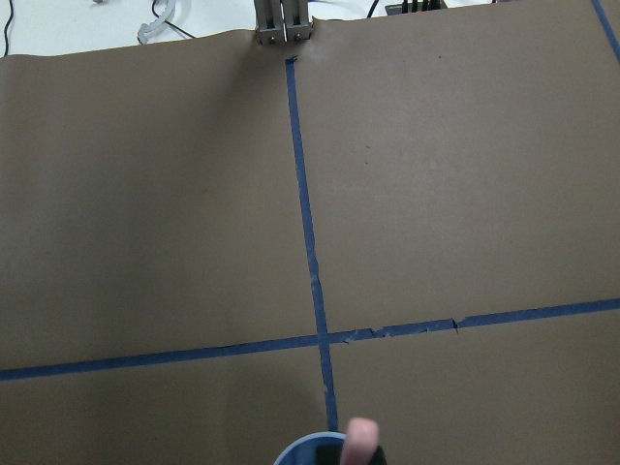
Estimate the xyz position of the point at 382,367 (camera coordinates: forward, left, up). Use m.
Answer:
(0.418, -0.066, -0.128)

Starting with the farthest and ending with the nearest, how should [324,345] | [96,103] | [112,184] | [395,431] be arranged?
[96,103] > [112,184] > [324,345] > [395,431]

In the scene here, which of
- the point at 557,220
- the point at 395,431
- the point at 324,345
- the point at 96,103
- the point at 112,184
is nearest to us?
the point at 395,431

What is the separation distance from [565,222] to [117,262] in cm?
46.8

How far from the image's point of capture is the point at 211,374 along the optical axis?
0.424 m

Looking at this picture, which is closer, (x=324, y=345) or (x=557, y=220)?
(x=324, y=345)

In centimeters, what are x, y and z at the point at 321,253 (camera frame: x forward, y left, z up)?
(46.3, -1.0, -2.3)

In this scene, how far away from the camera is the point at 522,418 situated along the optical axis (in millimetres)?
396

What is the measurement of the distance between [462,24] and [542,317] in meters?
0.372

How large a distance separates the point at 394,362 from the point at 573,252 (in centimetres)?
21.4

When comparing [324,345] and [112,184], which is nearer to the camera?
[324,345]

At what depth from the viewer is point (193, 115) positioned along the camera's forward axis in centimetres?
53.6

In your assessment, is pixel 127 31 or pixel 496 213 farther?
pixel 127 31

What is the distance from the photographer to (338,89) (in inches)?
21.24

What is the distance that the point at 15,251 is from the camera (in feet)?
1.583

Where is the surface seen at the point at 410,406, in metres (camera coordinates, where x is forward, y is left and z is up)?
(0.405, -0.089, -0.158)

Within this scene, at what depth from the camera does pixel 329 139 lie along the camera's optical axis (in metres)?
0.513

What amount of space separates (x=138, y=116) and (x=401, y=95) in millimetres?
317

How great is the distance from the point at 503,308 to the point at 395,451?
16.8 centimetres

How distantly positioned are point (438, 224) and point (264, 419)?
258 millimetres

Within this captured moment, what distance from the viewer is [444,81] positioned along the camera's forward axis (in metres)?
0.536

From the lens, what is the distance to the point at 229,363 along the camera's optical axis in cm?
42.7

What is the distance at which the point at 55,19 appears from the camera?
0.760 meters
